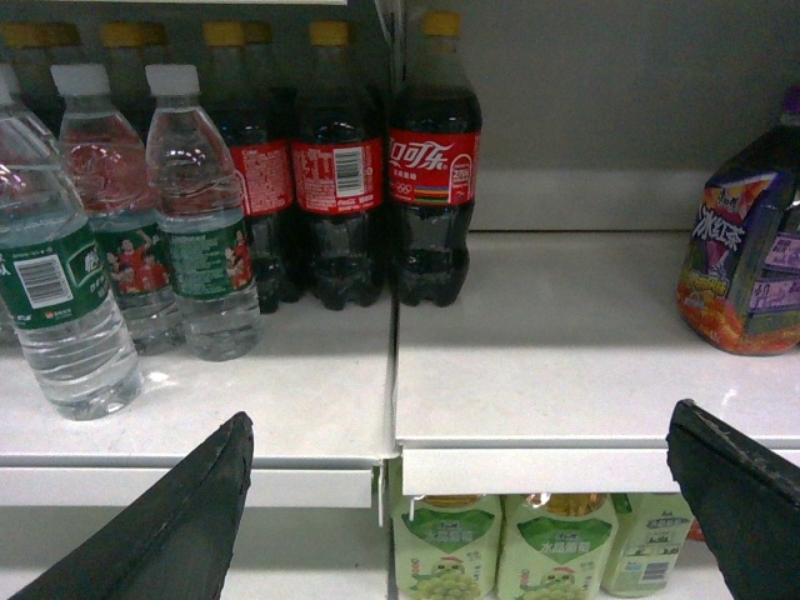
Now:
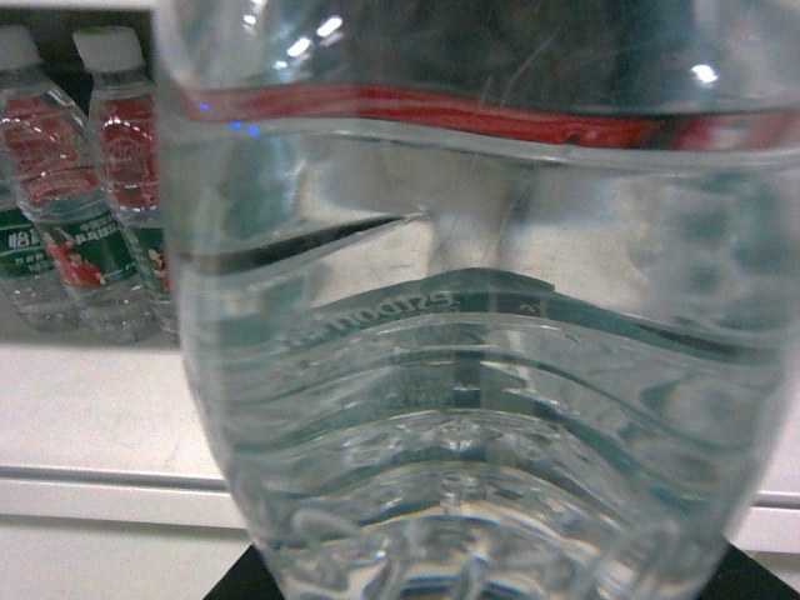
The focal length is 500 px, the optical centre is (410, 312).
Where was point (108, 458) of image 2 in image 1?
[50, 444]
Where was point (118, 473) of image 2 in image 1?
[59, 456]
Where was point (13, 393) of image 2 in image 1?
out of view
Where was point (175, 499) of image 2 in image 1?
[115, 478]
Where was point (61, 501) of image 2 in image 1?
[0, 490]
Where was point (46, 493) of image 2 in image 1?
out of view
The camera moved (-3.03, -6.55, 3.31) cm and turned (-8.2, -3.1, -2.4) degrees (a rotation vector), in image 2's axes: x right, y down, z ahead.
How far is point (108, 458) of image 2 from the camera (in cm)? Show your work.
Same point in image 1: (50, 444)
Lens distortion: small
With the camera's turn undone = (50, 444) rotated by (8.2, 3.1, 2.4) degrees = (94, 353)
Shift in y = 353 - 458 = -105 px
Pixels from centre = 353 - 312 = 41 px
Depth = (focal length × move down - pixels from centre × move ahead) / shift = (500 × (-6.55) - 41 × 3.31) / (-105) = (-3275 - 135.71) / (-105) = -3410.71 / (-105) = 32.5 cm
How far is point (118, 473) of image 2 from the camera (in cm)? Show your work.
Same point in image 1: (59, 456)
Lens distortion: small
With the camera's turn undone = (59, 456) rotated by (8.2, 3.1, 2.4) degrees = (103, 364)
Shift in y = 364 - 473 = -109 px
Pixels from centre = 364 - 312 = 52 px
Depth = (focal length × move down - pixels from centre × move ahead) / shift = (500 × (-6.55) - 52 × 3.31) / (-109) = (-3275 - 172.12) / (-109) = -3447.12 / (-109) = 31.6 cm
